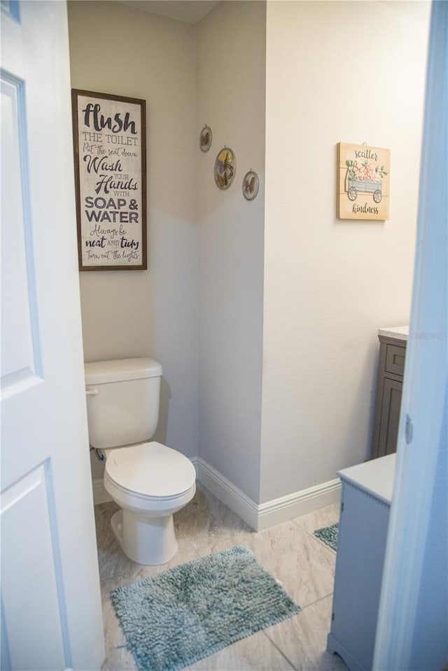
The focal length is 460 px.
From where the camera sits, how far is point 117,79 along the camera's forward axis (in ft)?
7.14

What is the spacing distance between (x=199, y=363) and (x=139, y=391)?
49 cm

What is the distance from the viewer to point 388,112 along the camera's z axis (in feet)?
7.18

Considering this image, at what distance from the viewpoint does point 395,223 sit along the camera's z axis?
92.0 inches

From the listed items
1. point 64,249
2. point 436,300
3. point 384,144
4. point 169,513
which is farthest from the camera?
point 384,144

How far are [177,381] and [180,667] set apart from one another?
1.37m

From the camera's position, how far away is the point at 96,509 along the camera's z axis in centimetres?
236

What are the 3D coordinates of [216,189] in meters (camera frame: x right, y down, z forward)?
(-0.04, -0.71, 2.25)

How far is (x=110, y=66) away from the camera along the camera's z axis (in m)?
2.15

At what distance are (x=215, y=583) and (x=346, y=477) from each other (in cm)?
82

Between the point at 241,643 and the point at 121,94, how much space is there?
7.68 feet

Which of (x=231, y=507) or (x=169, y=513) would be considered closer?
(x=169, y=513)

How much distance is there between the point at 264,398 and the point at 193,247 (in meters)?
0.93

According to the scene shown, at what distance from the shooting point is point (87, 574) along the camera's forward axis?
1.33m

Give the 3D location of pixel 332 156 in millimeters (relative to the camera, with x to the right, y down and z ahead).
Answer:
(485, -800, 2061)

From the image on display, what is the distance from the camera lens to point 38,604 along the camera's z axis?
1.15 metres

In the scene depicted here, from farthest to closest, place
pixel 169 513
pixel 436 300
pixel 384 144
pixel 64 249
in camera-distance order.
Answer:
pixel 384 144
pixel 169 513
pixel 64 249
pixel 436 300

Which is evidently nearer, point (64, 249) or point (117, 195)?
point (64, 249)

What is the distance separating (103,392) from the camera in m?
2.10

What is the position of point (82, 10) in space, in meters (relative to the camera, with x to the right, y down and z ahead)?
(-0.63, -1.45, 2.05)

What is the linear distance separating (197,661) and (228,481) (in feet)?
3.13

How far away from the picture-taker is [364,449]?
249 cm

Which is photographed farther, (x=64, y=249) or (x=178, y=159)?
(x=178, y=159)
